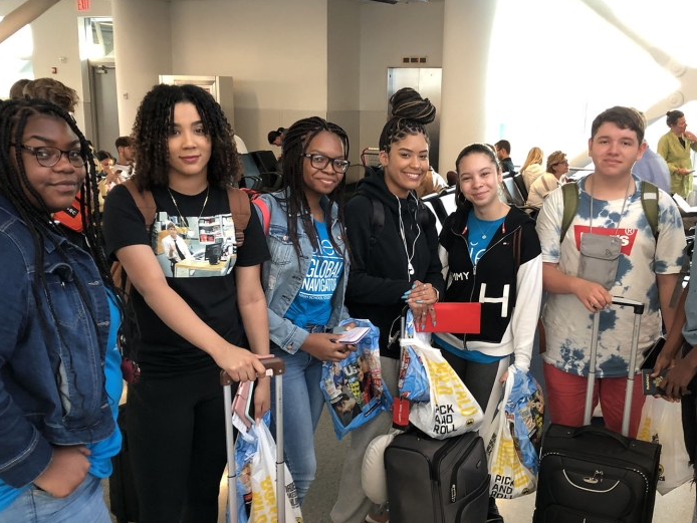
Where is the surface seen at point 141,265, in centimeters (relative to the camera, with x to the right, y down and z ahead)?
(-52, 1, 178)

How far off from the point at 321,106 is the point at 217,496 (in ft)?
36.9

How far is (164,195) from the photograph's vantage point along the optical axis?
1.90m

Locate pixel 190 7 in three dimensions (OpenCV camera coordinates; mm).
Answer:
(-3069, -4940, 13934)

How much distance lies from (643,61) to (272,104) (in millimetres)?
6582

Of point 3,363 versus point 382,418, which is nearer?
point 3,363

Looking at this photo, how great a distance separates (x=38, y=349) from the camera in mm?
1274

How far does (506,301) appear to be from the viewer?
8.36ft

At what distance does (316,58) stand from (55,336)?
39.5 feet

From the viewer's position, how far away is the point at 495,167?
2578mm

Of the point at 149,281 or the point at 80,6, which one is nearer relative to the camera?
the point at 149,281

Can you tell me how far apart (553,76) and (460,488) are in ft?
36.0

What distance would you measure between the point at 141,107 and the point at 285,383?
967 mm

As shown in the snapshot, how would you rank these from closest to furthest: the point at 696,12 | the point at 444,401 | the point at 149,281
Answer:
the point at 149,281, the point at 444,401, the point at 696,12

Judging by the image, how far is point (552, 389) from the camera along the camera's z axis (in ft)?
8.61

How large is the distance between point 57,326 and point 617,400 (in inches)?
80.3

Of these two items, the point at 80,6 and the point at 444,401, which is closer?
the point at 444,401

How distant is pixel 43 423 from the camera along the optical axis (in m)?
1.32

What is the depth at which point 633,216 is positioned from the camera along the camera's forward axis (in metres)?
2.43

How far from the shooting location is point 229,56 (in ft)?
44.8

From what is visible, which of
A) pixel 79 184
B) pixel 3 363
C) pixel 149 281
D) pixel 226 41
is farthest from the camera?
pixel 226 41

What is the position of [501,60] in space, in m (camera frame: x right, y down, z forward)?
(2.34, -3.06, 10.61)

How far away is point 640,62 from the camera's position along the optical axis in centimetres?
1147
